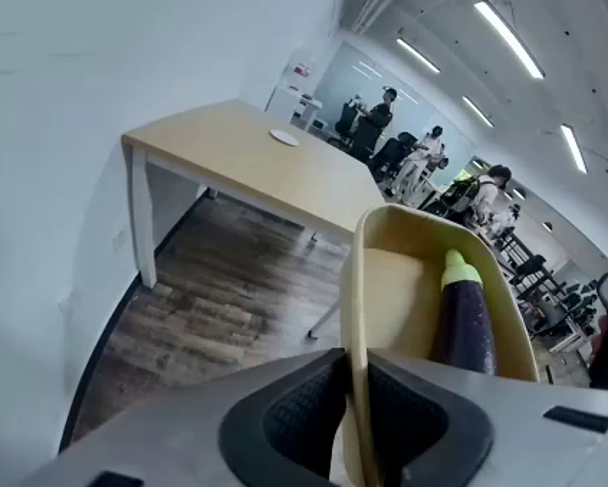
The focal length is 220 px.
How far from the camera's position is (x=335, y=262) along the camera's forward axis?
66.32 inches

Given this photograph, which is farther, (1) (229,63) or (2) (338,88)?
(2) (338,88)

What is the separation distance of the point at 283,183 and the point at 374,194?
0.55 meters

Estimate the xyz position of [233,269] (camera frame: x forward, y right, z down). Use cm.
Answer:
(123.7, -40.4, 14.7)

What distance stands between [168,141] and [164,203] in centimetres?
47.9

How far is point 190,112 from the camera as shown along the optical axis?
0.76 metres

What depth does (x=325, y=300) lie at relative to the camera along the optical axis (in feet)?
4.44

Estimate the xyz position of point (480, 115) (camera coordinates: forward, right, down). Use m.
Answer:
(3.774, 4.200, -3.216)

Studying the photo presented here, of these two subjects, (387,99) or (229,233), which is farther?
(387,99)

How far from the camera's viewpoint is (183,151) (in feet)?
1.80

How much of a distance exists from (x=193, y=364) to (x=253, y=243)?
82.6cm

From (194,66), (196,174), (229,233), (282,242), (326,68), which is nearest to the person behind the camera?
(196,174)

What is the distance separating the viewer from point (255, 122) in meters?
1.00

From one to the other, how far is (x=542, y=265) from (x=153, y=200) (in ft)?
17.01

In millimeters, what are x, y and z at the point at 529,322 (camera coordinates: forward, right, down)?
(2667, 4225, 1563)

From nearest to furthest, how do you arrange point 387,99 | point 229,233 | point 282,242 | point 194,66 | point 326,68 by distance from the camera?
point 194,66 → point 229,233 → point 282,242 → point 387,99 → point 326,68

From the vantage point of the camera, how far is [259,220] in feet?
5.41

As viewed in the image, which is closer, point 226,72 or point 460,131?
point 226,72

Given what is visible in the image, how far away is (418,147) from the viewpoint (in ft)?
10.72

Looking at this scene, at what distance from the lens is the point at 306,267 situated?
1508 mm

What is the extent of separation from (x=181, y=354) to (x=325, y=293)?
0.89 metres

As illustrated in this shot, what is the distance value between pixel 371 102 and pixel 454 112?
231.7 cm

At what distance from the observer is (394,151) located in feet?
8.85
